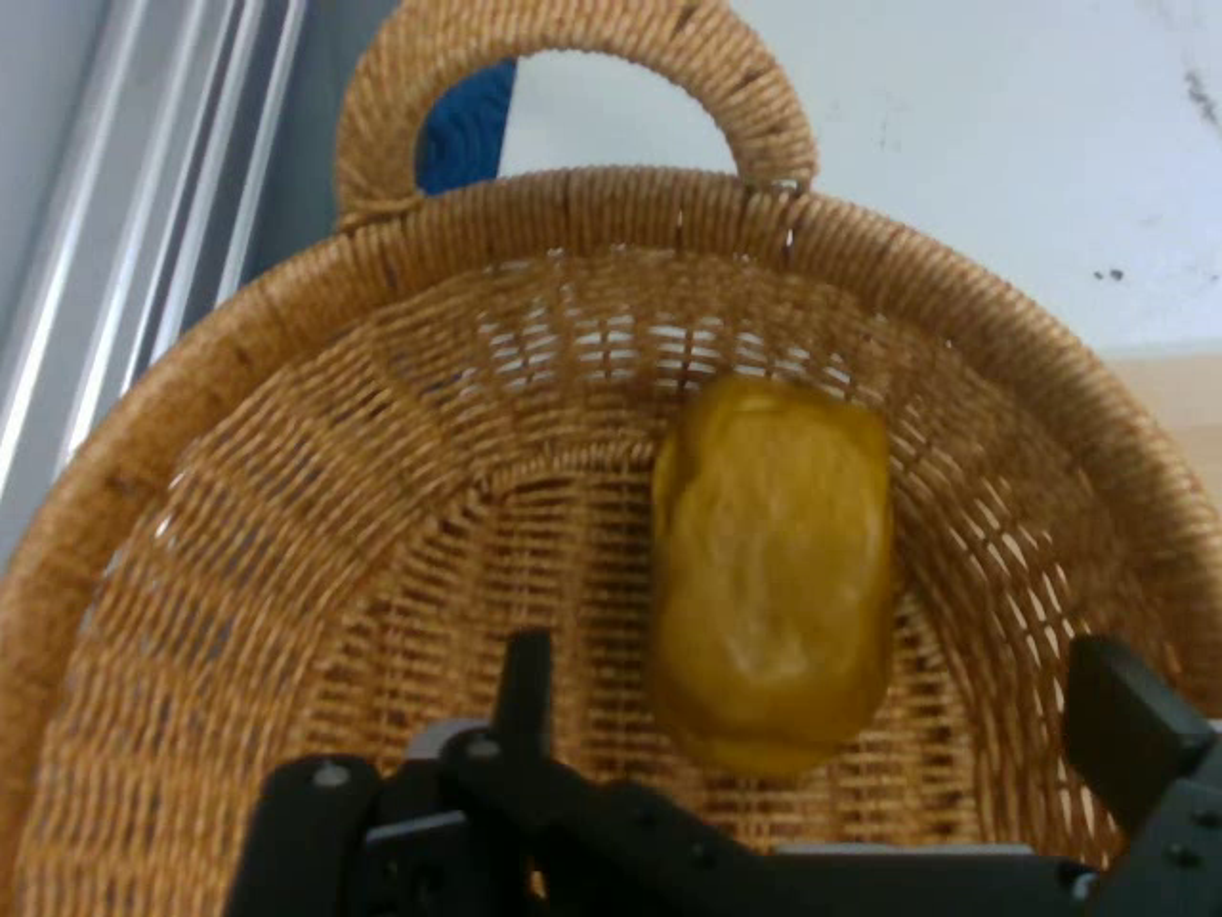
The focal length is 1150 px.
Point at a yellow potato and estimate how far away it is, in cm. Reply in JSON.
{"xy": [774, 562], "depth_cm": 24.6}
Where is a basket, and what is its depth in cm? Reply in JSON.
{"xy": [249, 461], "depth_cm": 29.1}
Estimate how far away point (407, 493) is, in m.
0.318
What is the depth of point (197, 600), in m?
0.293
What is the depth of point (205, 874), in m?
0.284
